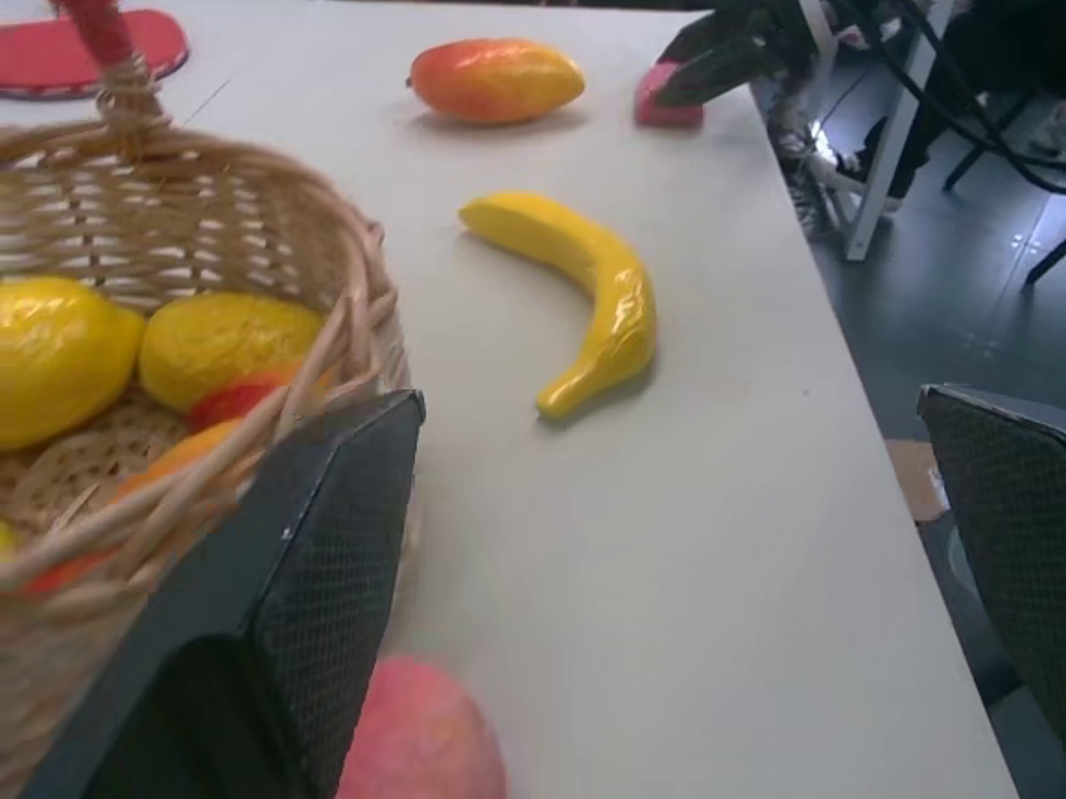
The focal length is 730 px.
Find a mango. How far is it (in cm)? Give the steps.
Location: (476, 80)
Edges: (410, 81), (583, 81)
Size in the image = 583 - 410 = 173 px
True size ~ 11.8 cm
Depth = focal length * true size / size in the image = 730 * 11.8 / 173 = 49.8 cm
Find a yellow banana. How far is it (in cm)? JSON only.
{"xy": [530, 226], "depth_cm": 37.3}
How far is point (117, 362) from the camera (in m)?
0.265
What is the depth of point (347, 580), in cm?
7.3
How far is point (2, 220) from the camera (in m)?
0.263
